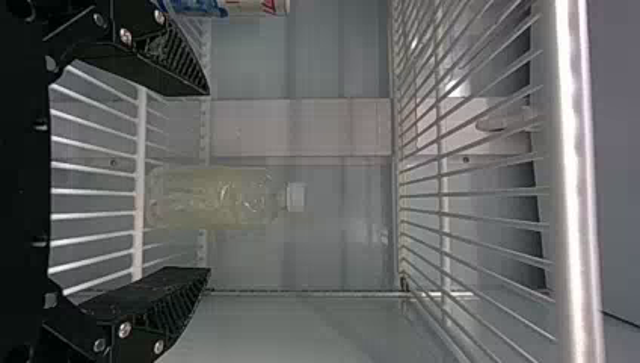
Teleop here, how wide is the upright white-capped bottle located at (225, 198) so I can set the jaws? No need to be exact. 0.06m
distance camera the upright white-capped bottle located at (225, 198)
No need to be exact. 0.31m
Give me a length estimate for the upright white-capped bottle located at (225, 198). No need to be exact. 0.15m
